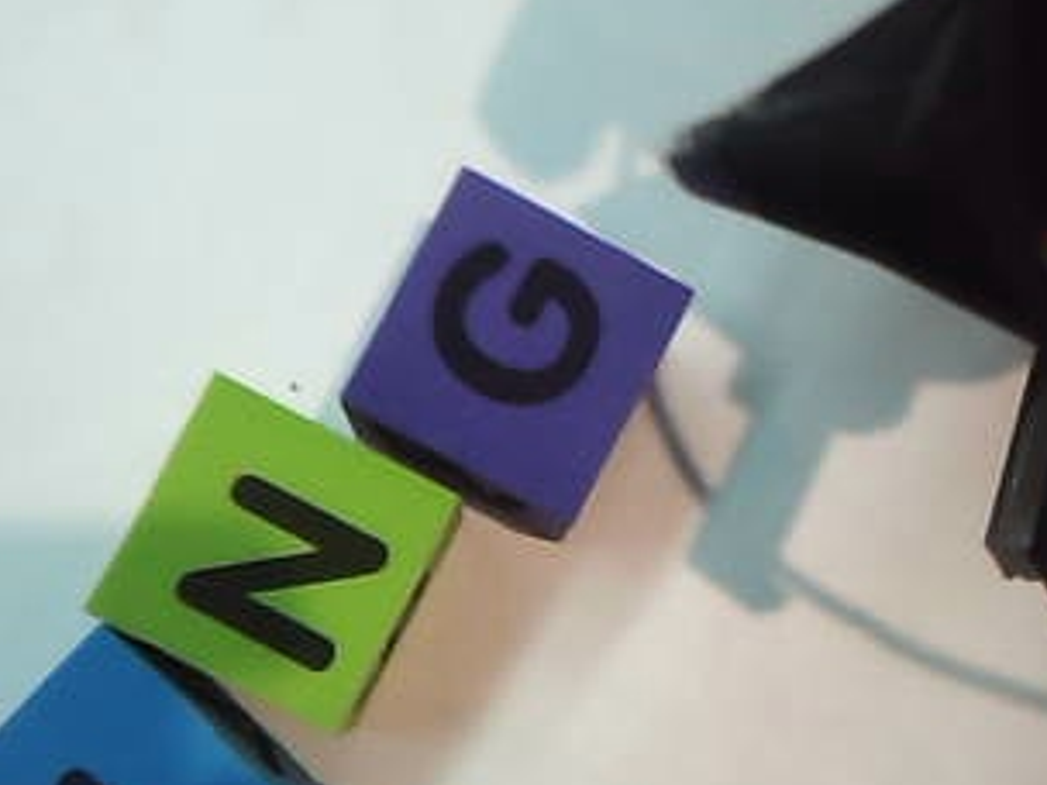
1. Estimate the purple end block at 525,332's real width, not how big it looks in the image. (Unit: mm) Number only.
48
